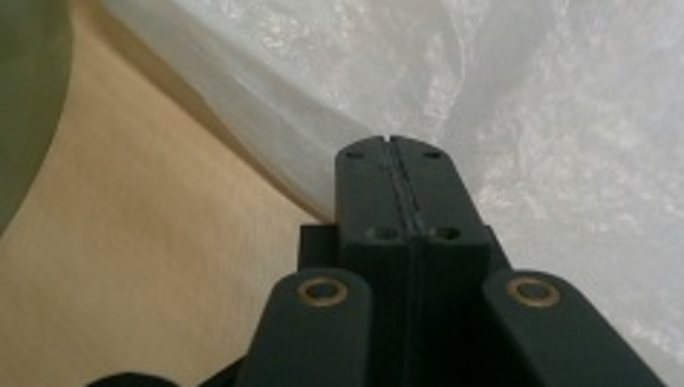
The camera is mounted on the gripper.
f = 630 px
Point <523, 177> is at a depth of 12.1 centimeters.
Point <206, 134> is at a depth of 12.5 centimeters.
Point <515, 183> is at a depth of 12.1 centimeters.
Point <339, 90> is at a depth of 11.4 centimeters.
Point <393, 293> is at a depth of 7.9 centimeters.
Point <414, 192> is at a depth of 8.9 centimeters.
